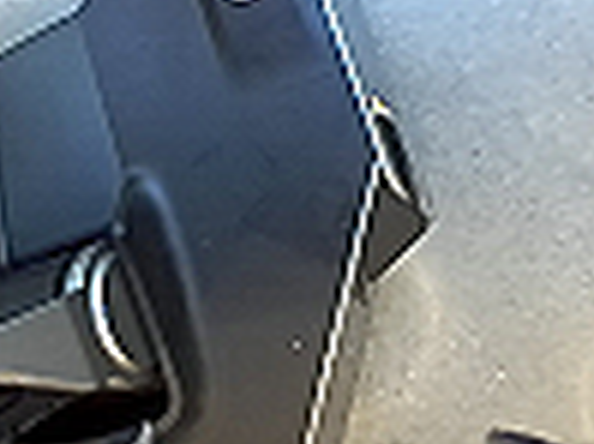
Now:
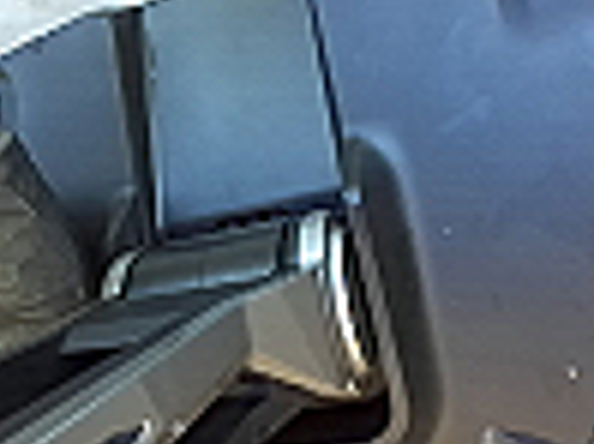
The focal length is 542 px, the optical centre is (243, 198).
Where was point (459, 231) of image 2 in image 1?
[214, 242]
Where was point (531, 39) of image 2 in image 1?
[242, 89]
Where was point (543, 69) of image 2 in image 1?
[253, 112]
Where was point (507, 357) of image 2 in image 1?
[248, 338]
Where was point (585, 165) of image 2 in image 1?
[287, 185]
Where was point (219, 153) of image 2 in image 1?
[44, 194]
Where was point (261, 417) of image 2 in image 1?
[19, 415]
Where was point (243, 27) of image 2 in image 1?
[52, 84]
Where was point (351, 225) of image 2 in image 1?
[118, 252]
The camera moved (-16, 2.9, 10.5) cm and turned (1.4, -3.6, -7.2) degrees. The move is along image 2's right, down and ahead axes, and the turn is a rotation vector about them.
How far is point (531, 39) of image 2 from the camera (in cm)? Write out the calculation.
Match in image 1: (242, 89)
Lens distortion: small
With the camera's turn undone = (242, 89) rotated by (-1.4, 3.6, 7.2) degrees = (289, 105)
Shift in x = 289 − 531 = -242 px
Pixels from centre = 289 − 243 = 46 px
Depth = (focal length × move right − pixels from centre × move ahead) ÷ shift = (542 × (-16) − 46 × 10.5) ÷ (-242) = (-8672 − 483) ÷ (-242) = -9155 ÷ (-242) = 37.8 cm
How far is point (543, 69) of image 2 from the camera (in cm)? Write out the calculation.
Match in image 1: (253, 112)
Lens distortion: small
With the camera's turn undone = (253, 112) rotated by (-1.4, 3.6, 7.2) degrees = (297, 129)
Shift in x = 297 − 543 = -246 px
Pixels from centre = 297 − 243 = 54 px
Depth = (focal length × move right − pixels from centre × move ahead) ÷ shift = (542 × (-16) − 54 × 10.5) ÷ (-246) = (-8672 − 567) ÷ (-246) = -9239 ÷ (-246) = 37.6 cm
